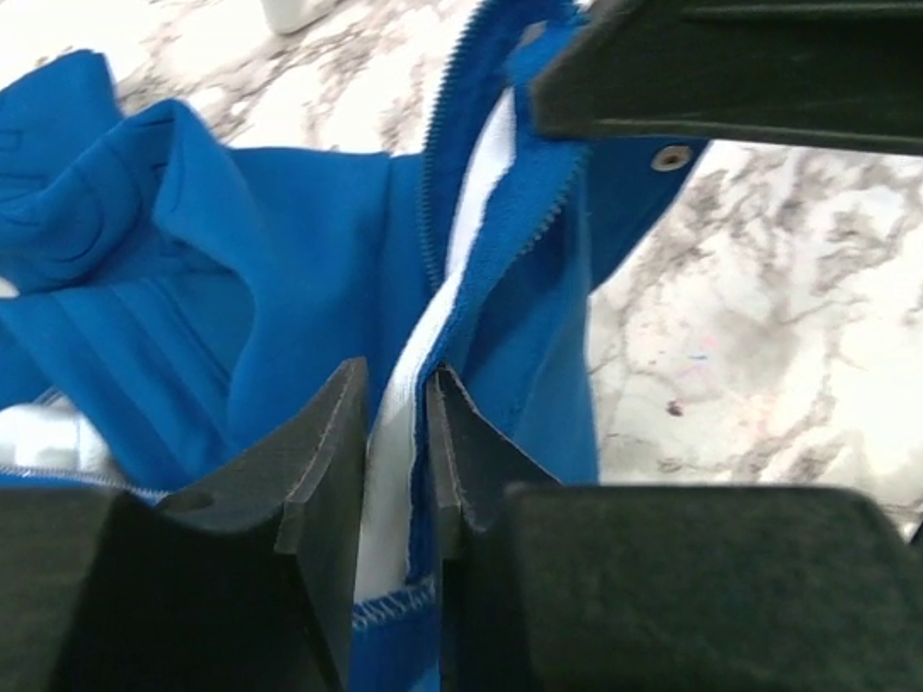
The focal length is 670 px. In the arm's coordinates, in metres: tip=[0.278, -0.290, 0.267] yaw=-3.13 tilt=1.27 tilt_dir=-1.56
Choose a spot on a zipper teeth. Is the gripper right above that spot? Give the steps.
Zipper teeth: at (31, 470)
Spot straight below the gripper: (423, 494)
Offset right in the image ≈ -0.180 m
Offset up in the image ≈ 0.003 m
Image right, in the arm's axes = (cos(yaw), sin(yaw)) = (cos(-3.13), sin(-3.13)) = (-1.000, -0.012)
Image up, in the arm's axes = (-sin(yaw), cos(yaw)) = (0.012, -1.000)
Move = offset right × image right + offset up × image up = -0.180 × (-1.000, -0.012) + 0.003 × (0.012, -1.000) = (0.180, -0.001) m
Goal = tip + move = (0.278, -0.290) + (0.180, -0.001) = (0.458, -0.291) m
Length of the move = √(0.180² + (-0.001)²) = 0.180 m
Lined up (within 0.02 m)? 0.180 ≥ 0.02, so no
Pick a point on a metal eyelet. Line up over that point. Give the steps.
Metal eyelet: at (672, 157)
Spot straight below the gripper: (423, 494)
Offset right in the image ≈ 0.070 m
Offset up in the image ≈ 0.057 m
Image right, in the arm's axes = (cos(yaw), sin(yaw)) = (cos(-3.13), sin(-3.13)) = (-1.000, -0.012)
Image up, in the arm's axes = (-sin(yaw), cos(yaw)) = (0.012, -1.000)
Move = offset right × image right + offset up × image up = 0.070 × (-1.000, -0.012) + 0.057 × (0.012, -1.000) = (-0.069, -0.058) m
Goal = tip + move = (0.278, -0.290) + (-0.069, -0.058) = (0.209, -0.348) m
Length of the move = √((-0.069)² + (-0.058)²) = 0.090 m
Lined up before the move (within 0.02 m)? 0.090 ≥ 0.02, so no
